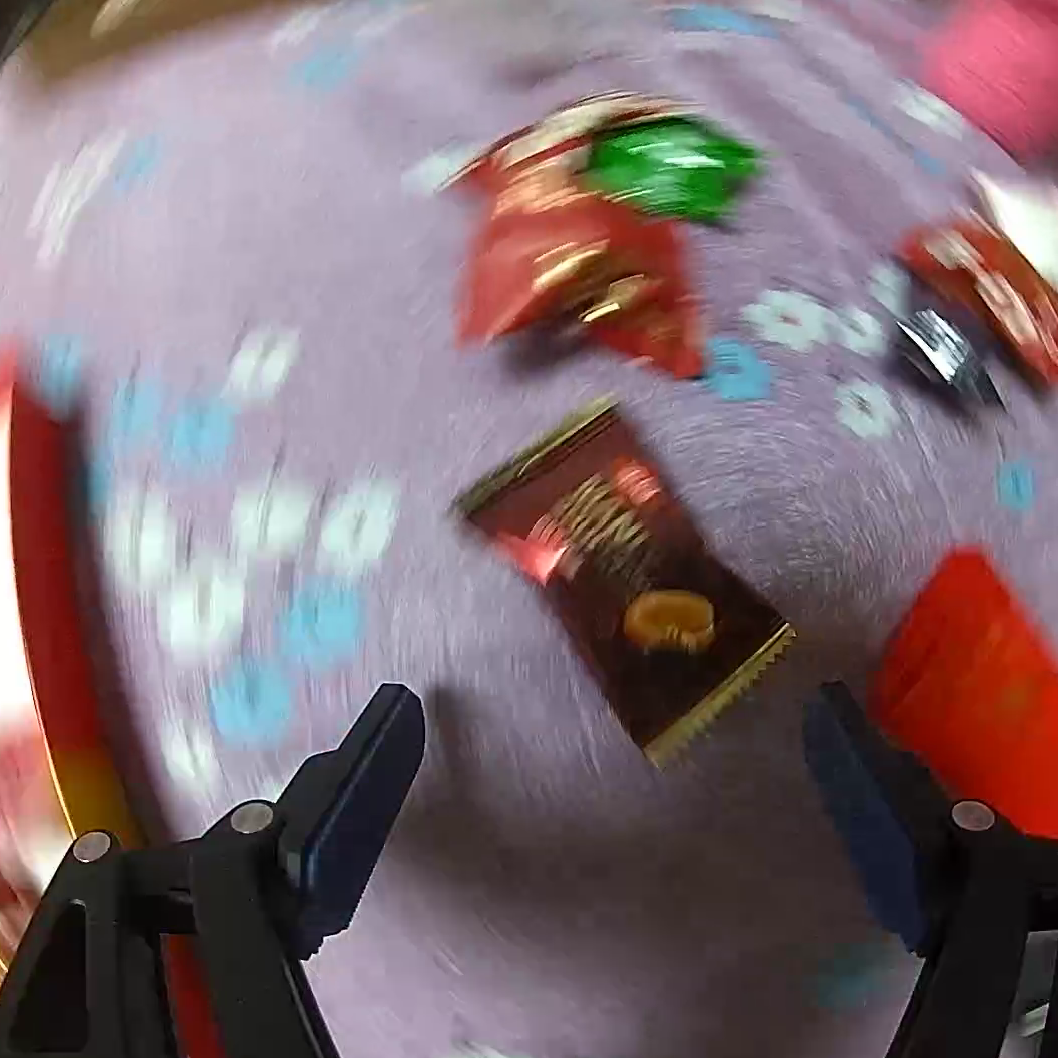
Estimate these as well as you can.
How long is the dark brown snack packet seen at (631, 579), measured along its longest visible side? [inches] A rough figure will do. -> About 3 in.
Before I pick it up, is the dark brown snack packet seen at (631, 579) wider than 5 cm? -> No.
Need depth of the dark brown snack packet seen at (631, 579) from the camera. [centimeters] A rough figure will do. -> About 13 cm.
